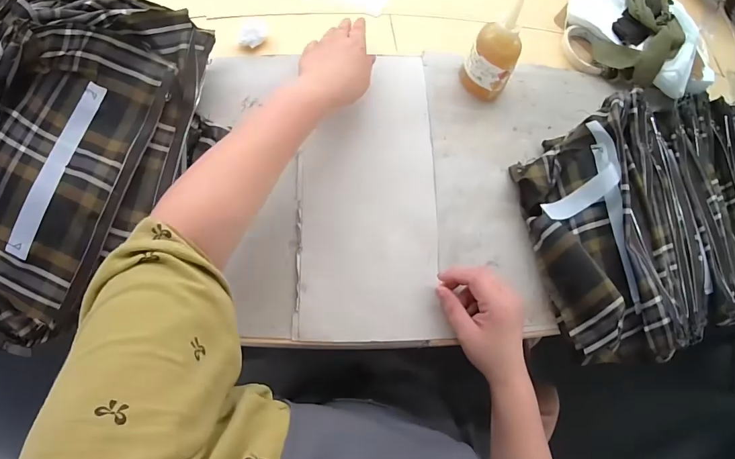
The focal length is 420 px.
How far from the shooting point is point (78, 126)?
0.352 m

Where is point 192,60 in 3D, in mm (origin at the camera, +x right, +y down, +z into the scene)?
(-205, -205, 439)

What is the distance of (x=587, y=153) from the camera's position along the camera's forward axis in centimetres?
46.8

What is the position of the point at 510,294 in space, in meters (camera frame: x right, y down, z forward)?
(0.151, 0.068, 0.413)

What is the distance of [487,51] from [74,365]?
51.3 cm

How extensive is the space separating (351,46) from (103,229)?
335 millimetres

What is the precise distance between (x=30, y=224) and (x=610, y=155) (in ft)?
2.152

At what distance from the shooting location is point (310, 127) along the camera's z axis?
0.381 m

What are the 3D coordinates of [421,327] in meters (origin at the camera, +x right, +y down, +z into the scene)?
(0.059, 0.103, 0.429)

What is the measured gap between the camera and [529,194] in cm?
46.5

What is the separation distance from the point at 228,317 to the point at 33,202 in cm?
23.5

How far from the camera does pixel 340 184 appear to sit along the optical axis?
47.1 centimetres

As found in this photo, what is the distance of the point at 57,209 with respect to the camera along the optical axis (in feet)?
1.062

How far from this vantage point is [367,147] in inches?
19.19

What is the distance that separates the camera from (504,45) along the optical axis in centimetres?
45.0

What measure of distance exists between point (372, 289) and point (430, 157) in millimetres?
174

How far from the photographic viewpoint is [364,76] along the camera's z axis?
16.83 inches
